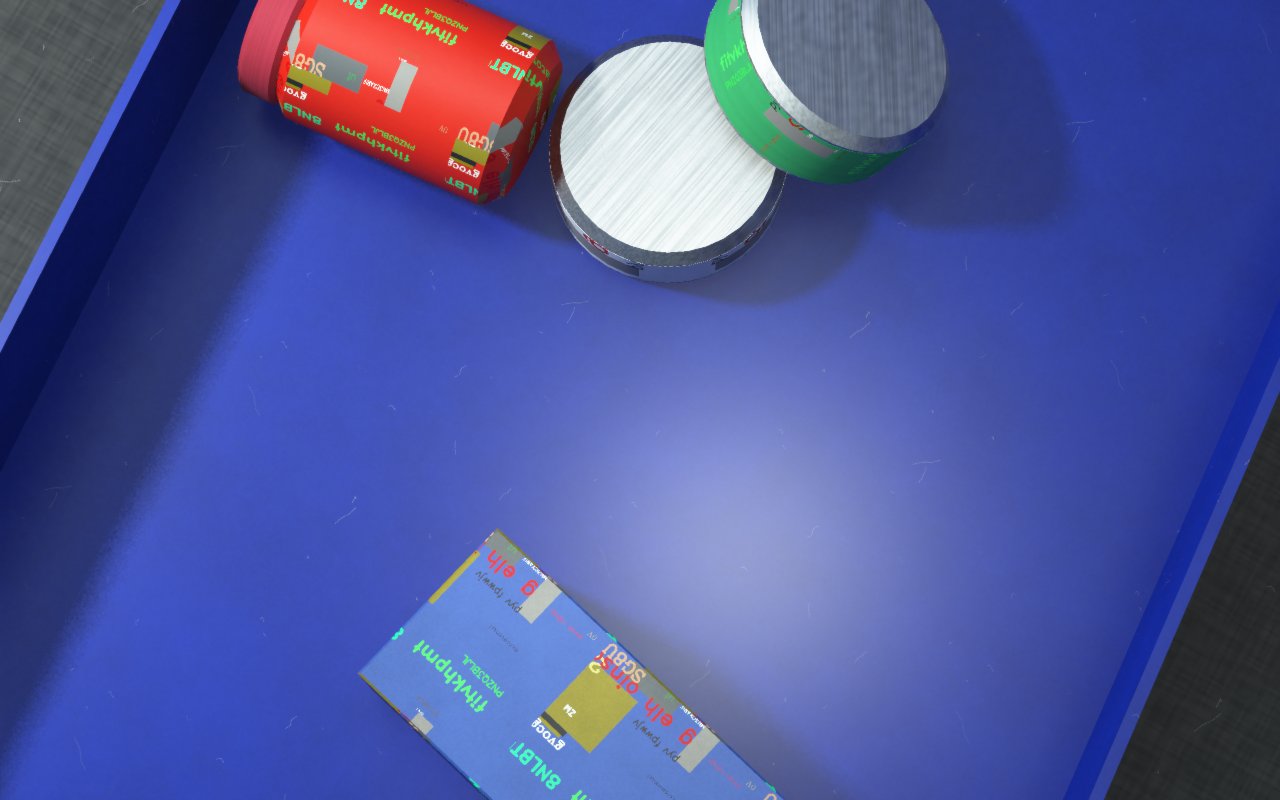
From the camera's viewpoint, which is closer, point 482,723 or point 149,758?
point 482,723

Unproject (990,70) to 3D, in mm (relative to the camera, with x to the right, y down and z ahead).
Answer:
(129, -121, 1115)

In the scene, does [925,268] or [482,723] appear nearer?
[482,723]

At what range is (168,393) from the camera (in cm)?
109.1

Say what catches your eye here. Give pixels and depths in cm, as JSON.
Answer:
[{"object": "jar", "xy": [409, 84], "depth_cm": 104.9}]

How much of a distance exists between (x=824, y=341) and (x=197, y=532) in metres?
0.235

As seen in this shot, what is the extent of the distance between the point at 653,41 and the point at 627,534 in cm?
17.6

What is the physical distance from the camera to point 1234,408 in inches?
42.74

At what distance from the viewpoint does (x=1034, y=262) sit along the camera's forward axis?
43.38 inches

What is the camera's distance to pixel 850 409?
1091 mm

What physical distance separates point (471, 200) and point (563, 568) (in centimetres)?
13.5

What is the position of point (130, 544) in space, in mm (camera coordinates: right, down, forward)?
(-181, 51, 1081)

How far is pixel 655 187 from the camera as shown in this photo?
3.512 ft

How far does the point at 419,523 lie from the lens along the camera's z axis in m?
1.083

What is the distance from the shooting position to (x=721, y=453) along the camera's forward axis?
108.8 centimetres

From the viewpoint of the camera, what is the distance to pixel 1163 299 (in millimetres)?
1099

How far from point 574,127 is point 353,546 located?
0.168 meters
